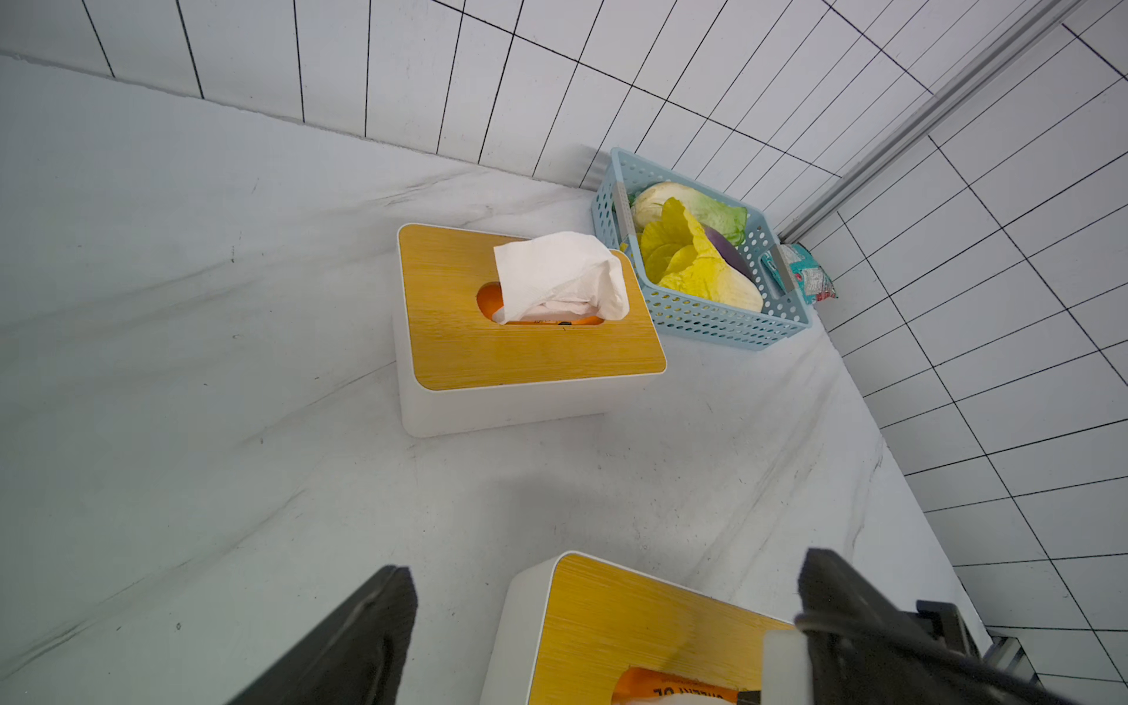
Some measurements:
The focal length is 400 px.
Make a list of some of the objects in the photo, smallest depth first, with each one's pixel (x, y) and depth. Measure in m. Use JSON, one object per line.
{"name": "tissue box", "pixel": [571, 624], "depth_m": 0.222}
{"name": "tissue box", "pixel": [459, 369], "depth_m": 0.259}
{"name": "yellow leafy vegetable", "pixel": [676, 251], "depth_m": 0.449}
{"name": "green cabbage", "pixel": [731, 222], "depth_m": 0.548}
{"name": "blue plastic basket", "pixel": [784, 314], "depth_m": 0.573}
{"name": "teal plastic packet", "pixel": [815, 285], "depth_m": 0.736}

